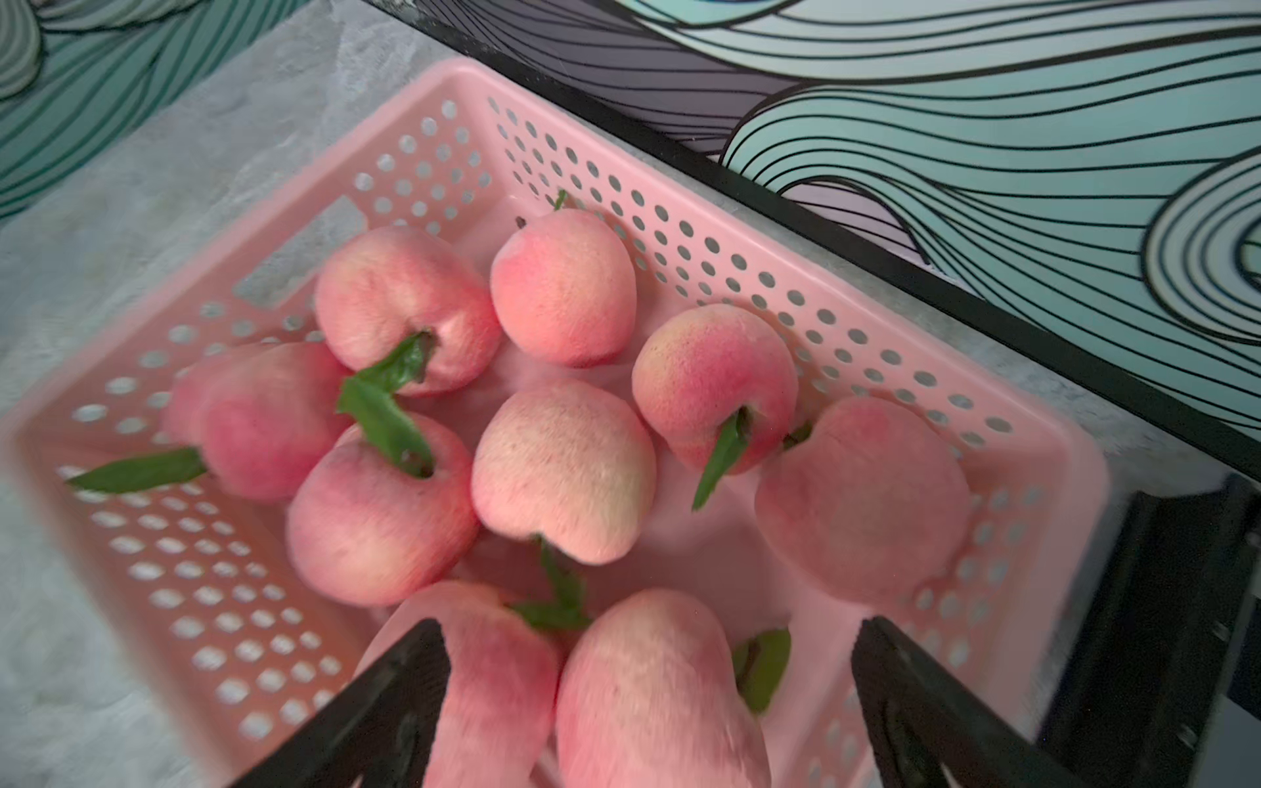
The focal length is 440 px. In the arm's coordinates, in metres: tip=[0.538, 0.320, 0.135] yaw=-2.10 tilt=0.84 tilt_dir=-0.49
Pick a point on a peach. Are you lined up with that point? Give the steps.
Peach: pixel (567, 458)
Spot straight below the gripper: (647, 618)
Offset right in the image ≈ -0.032 m
Offset up in the image ≈ 0.052 m
Image right, in the arm's axes = (cos(yaw), sin(yaw)) = (cos(-2.10), sin(-2.10)) = (-0.505, -0.863)
Image up, in the arm's axes = (-sin(yaw), cos(yaw)) = (0.863, -0.505)
Move = offset right · image right + offset up · image up = -0.032 · (-0.505, -0.863) + 0.052 · (0.863, -0.505) = (0.061, 0.001) m
New position = tip + move = (0.538, 0.320) + (0.061, 0.001) = (0.599, 0.321) m
Length of the move = √(0.061² + 0.001²) = 0.061 m
Lined up (within 0.02 m)? 0.061 ≥ 0.02, so no
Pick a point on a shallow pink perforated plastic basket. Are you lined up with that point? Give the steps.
Shallow pink perforated plastic basket: pixel (247, 649)
Spot straight below the gripper: (647, 618)
Offset right in the image ≈ -0.150 m
Offset up in the image ≈ -0.013 m
Image right, in the arm's axes = (cos(yaw), sin(yaw)) = (cos(-2.10), sin(-2.10)) = (-0.505, -0.863)
Image up, in the arm's axes = (-sin(yaw), cos(yaw)) = (0.863, -0.505)
Move = offset right · image right + offset up · image up = -0.150 · (-0.505, -0.863) + (-0.013) · (0.863, -0.505) = (0.065, 0.136) m
New position = tip + move = (0.538, 0.320) + (0.065, 0.136) = (0.603, 0.456) m
Length of the move = √(0.065² + 0.136²) = 0.151 m
Lined up (within 0.02 m)? 0.151 ≥ 0.02, so no
